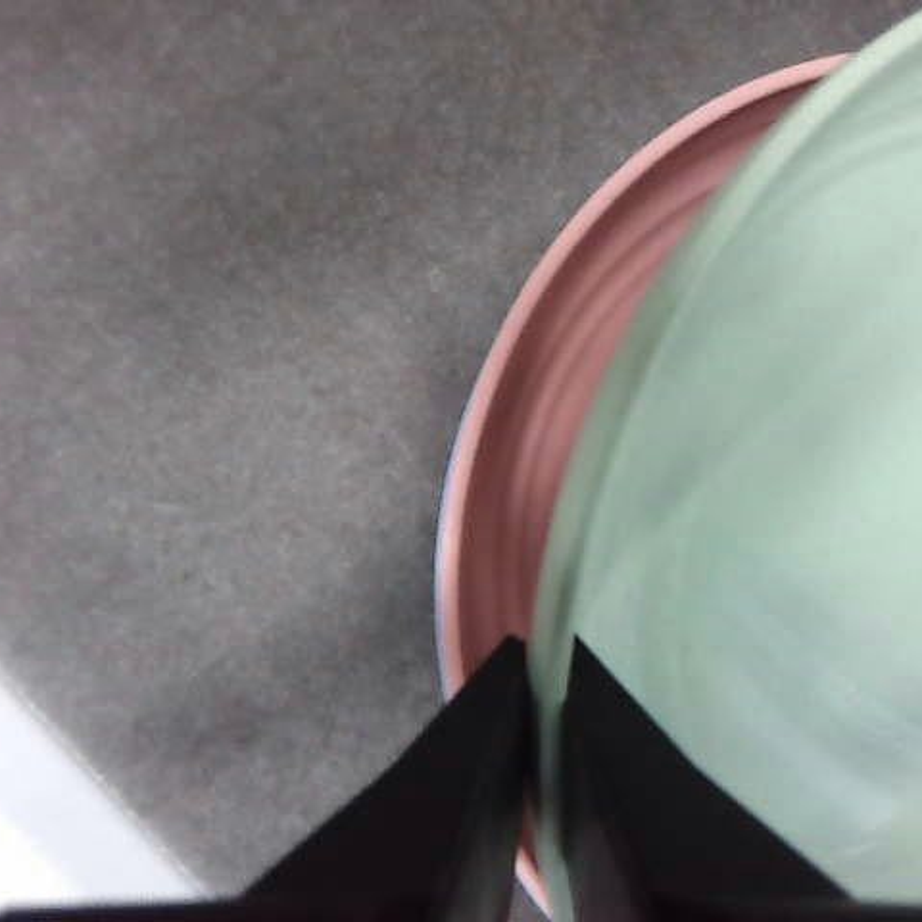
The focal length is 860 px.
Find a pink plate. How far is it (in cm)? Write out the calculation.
Pixel: (546, 363)
Edges: (436, 624), (725, 94)
Size in pixels = √((725 − 436)² + (624 − 94)²) = 604 px
True size ≈ 11.5 cm
Distance from the camera = focal length × true size ÷ size in pixels = 860 × 11.5 ÷ 604 = 16.4 cm
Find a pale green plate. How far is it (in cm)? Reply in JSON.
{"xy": [844, 538], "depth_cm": 13.7}
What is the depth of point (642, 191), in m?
0.164
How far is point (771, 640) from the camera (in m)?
0.136
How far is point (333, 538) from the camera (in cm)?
17.6
